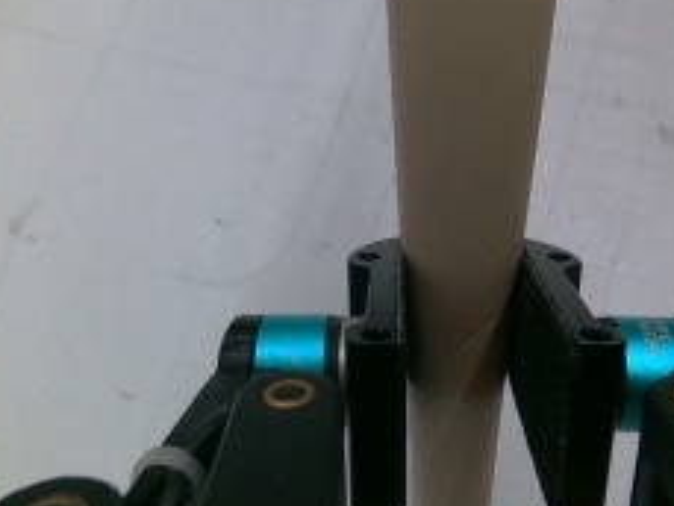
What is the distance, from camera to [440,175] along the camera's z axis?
0.08m

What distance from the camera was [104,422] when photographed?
0.22 meters

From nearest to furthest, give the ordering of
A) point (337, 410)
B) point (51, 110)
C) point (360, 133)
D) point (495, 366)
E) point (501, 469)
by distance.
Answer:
point (337, 410) < point (495, 366) < point (501, 469) < point (360, 133) < point (51, 110)

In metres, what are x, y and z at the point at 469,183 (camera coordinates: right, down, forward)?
(0.017, -0.009, 0.079)

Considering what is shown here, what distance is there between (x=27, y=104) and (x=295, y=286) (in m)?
0.13

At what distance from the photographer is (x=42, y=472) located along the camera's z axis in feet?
0.71

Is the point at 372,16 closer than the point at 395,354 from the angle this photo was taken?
No

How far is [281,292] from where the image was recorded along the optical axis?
0.714 ft

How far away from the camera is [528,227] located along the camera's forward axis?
205 mm

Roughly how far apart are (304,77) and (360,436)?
7.22 inches

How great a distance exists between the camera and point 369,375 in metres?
0.07

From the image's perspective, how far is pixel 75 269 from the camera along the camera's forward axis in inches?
9.29

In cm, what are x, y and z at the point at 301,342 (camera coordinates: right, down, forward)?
(-0.4, 1.2, 8.5)

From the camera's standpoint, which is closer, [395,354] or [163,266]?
[395,354]

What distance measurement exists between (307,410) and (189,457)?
14 millimetres

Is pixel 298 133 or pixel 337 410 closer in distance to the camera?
pixel 337 410

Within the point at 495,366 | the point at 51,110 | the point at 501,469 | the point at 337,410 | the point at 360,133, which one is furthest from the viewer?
the point at 51,110

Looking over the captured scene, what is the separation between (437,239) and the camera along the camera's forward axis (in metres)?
0.08

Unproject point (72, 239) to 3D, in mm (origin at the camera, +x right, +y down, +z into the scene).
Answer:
(-95, -5, 240)

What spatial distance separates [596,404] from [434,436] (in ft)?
0.10

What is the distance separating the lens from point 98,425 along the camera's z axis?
218 millimetres
